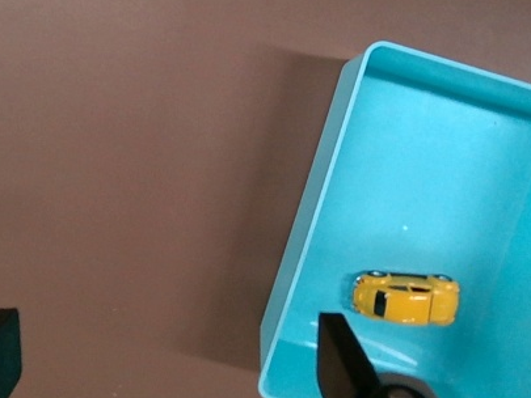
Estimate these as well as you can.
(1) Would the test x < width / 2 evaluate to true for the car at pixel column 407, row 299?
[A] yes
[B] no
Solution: [B] no
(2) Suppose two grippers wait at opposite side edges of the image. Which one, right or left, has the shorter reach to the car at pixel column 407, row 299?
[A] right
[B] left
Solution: [A] right
